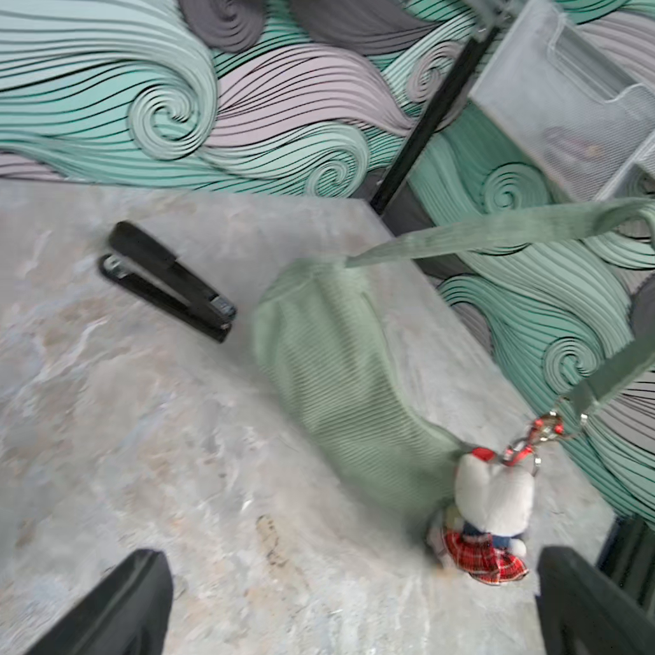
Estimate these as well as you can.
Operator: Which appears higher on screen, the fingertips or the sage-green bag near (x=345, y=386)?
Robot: The sage-green bag near (x=345, y=386) is higher in the image.
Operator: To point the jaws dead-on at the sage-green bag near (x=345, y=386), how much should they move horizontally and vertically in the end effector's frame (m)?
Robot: To line the gripper up with the sage-green bag near (x=345, y=386) in its own frame, it should move 0.007 metres to the left and 0.147 metres down.
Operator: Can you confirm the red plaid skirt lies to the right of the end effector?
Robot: Yes
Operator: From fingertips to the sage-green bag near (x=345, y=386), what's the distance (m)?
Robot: The separation between the fingertips and the sage-green bag measures 0.317 metres.
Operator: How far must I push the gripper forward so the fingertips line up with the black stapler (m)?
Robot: The forward distance from the fingertips along the approach axis to the black stapler is 0.364 metres.
